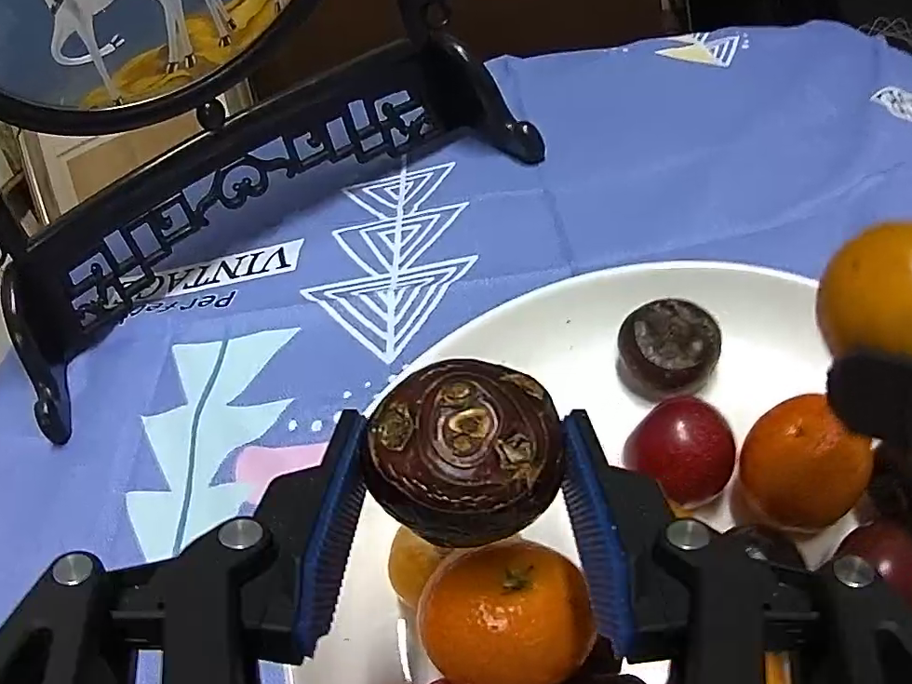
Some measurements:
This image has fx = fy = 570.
The nearer to the camera, of the big orange mandarin seen at (803, 469) and the orange fruit seen at (503, 616), is the orange fruit.
The width across the dark brown fruit seen at (467, 439) works out to 1.5 inches.
In camera coordinates, the dark brown fruit seen at (467, 439) has a depth of 4.1 inches.
distance from the orange fruit seen at (503, 616) to the big orange mandarin seen at (803, 469) is roughly 3.9 inches
